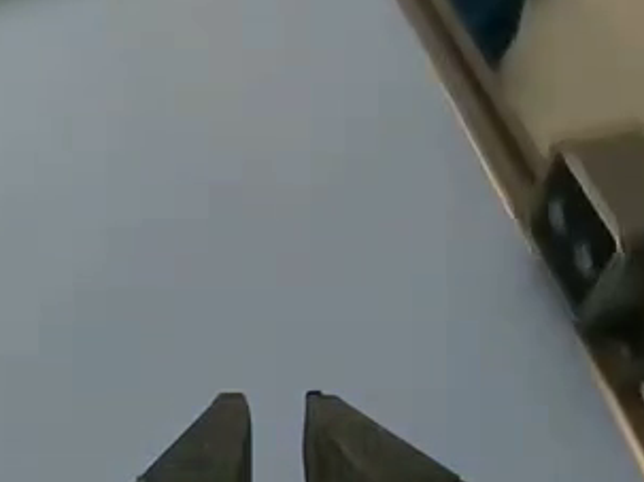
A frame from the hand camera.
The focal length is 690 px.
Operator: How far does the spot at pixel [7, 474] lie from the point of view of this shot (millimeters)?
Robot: I'd say 231 mm.
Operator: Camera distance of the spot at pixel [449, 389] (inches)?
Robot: About 9.4 in.
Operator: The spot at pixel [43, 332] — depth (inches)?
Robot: Maybe 10.4 in.
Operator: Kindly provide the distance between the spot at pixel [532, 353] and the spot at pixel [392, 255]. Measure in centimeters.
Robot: roughly 6.2 cm
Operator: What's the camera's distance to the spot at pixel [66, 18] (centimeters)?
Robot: Depth: 38.6 cm.
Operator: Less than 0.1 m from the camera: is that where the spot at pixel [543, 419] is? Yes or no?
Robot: no
